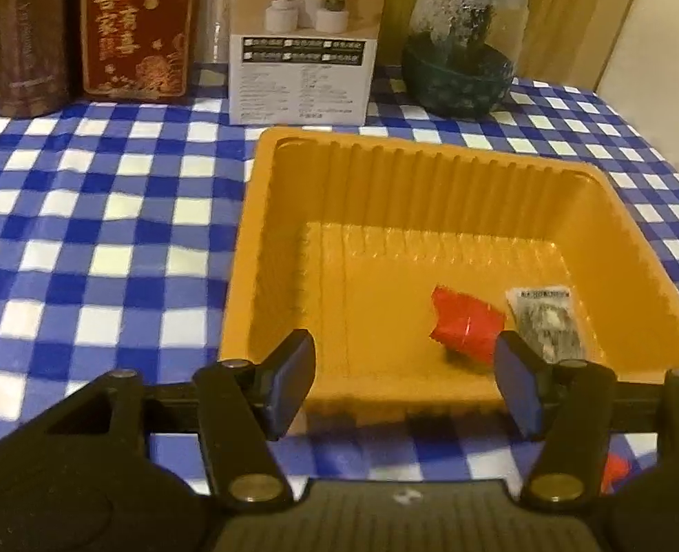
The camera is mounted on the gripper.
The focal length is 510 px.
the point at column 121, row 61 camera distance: 43.3 centimeters
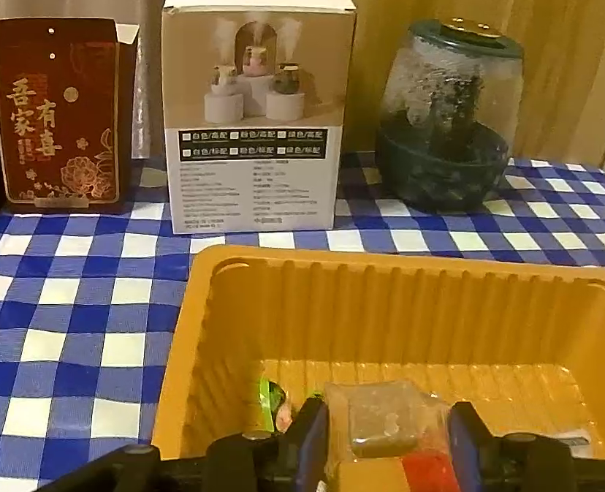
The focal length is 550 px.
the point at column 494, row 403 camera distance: 31.1 centimeters
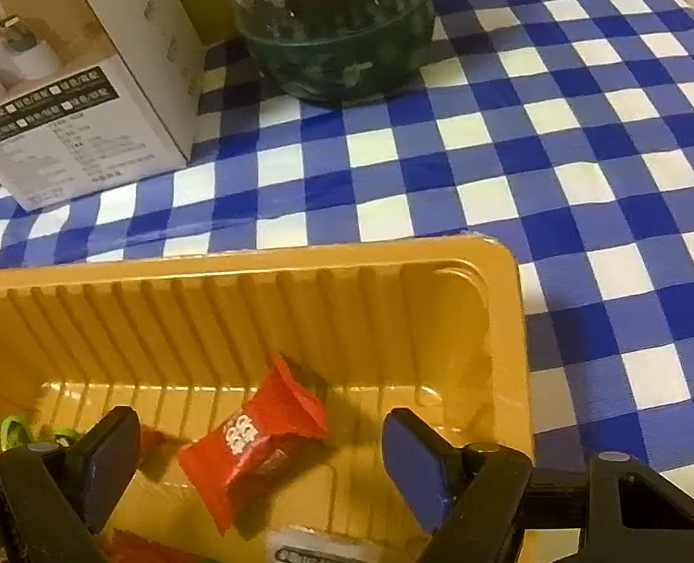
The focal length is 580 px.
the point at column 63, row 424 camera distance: 27.4 centimeters
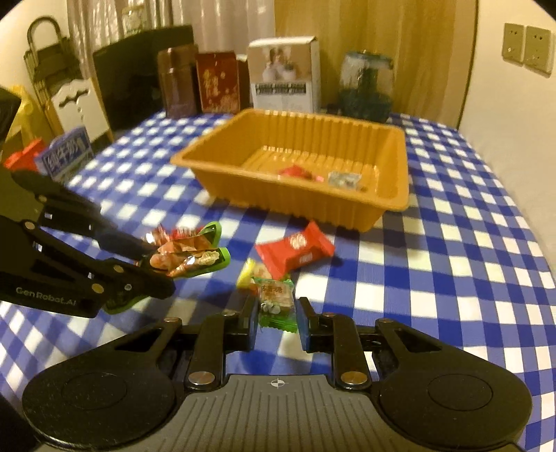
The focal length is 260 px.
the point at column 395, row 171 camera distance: 27.4 centimeters
